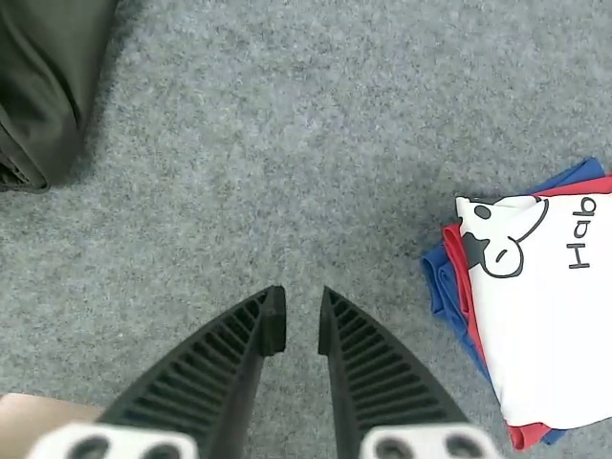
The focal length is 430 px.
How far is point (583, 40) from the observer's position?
1.148 feet

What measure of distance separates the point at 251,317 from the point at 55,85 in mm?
204

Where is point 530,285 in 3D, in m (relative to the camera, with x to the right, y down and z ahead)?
(0.132, 0.034, 0.266)

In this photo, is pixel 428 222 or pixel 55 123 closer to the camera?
pixel 55 123

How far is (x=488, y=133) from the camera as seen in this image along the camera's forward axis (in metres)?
0.33

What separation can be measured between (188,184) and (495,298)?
203 millimetres

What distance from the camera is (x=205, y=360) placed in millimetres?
98

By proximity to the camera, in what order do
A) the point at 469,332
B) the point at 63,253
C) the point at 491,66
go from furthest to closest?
the point at 491,66 → the point at 469,332 → the point at 63,253

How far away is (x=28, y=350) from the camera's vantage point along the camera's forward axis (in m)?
0.25

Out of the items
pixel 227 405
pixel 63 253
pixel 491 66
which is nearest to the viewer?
pixel 227 405

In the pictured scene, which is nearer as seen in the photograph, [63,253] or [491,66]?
[63,253]

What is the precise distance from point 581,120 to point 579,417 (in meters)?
0.22

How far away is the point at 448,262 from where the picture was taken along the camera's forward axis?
29.5 centimetres

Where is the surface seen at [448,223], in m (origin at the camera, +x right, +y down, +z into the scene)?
(0.097, -0.005, 0.314)

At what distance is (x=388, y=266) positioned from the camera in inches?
11.85

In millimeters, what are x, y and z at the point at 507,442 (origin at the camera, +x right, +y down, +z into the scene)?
(141, 156, 317)

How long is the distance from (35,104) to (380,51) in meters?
0.22

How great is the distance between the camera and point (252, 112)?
283 mm

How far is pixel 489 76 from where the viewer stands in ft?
1.07

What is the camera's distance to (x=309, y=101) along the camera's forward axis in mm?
292

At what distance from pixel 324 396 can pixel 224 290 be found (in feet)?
0.31

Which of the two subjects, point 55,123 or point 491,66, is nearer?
point 55,123

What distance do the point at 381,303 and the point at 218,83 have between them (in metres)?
0.18
